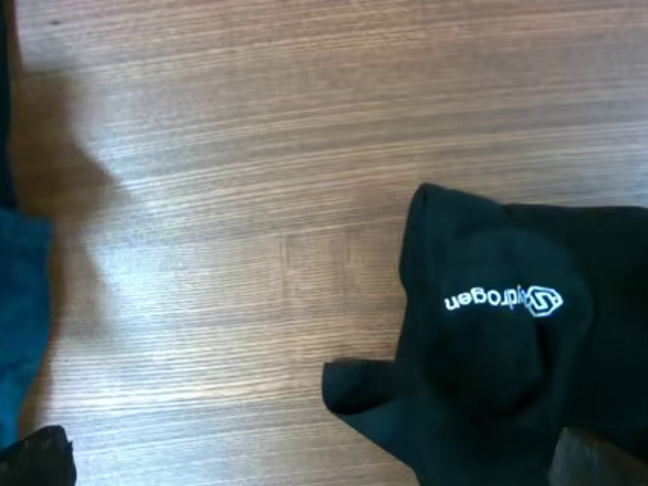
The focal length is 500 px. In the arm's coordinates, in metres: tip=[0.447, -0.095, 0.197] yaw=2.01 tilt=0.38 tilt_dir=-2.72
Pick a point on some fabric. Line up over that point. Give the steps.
Fabric: pixel (607, 320)
Spot straight below the gripper: (313, 306)
Offset right in the picture ~ 0.169 m
Offset up in the picture ~ -0.004 m
Picture right, in the arm's axes = (cos(yaw), sin(yaw)) = (cos(2.01), sin(2.01)) = (-0.425, 0.905)
Picture up, in the arm's axes = (-sin(yaw), cos(yaw)) = (-0.905, -0.425)
Move = offset right * picture right + offset up * picture up = 0.169 * (-0.425, 0.905) + (-0.004) * (-0.905, -0.425) = (-0.068, 0.155) m
Goal = tip + move = (0.447, -0.095) + (-0.068, 0.155) = (0.379, 0.060) m
Length of the move = sqrt((-0.068)**2 + 0.155**2) = 0.169 m
Lined up before the move (within 0.02 m)? 0.169 >= 0.02, so no
